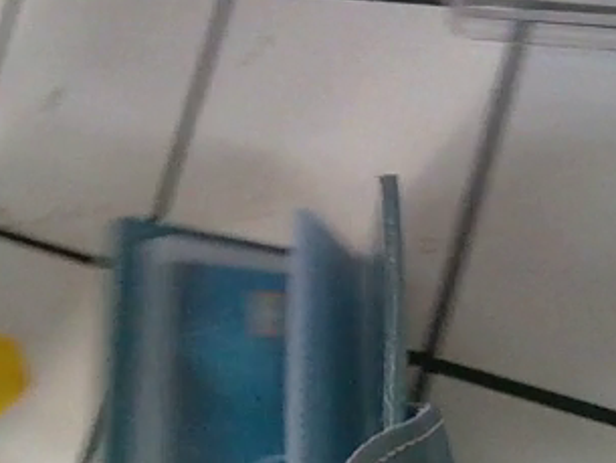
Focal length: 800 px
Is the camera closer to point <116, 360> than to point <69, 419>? Yes
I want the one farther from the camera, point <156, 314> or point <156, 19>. Point <156, 19>
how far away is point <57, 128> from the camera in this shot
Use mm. Around 287 millimetres
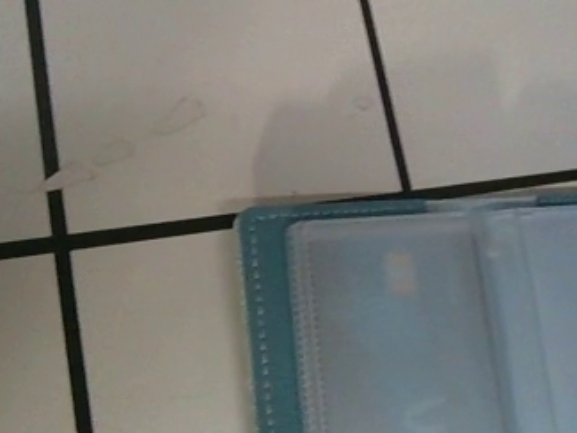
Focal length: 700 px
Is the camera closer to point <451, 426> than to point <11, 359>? No
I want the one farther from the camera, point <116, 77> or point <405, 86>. Point <405, 86>
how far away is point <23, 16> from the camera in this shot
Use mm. Around 171 millimetres
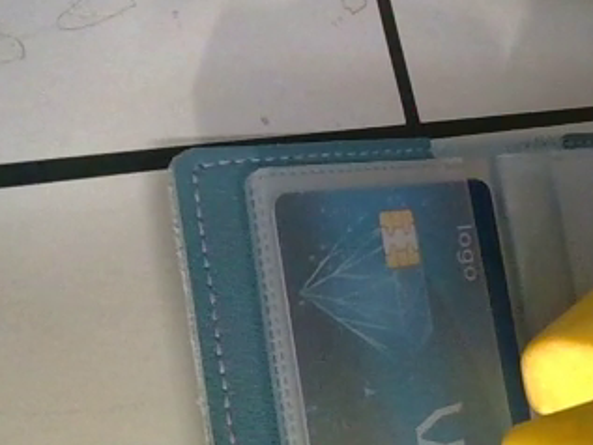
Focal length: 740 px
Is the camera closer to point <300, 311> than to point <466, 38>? Yes
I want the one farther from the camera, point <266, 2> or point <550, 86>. Point <550, 86>
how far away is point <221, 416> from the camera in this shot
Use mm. Around 125 millimetres
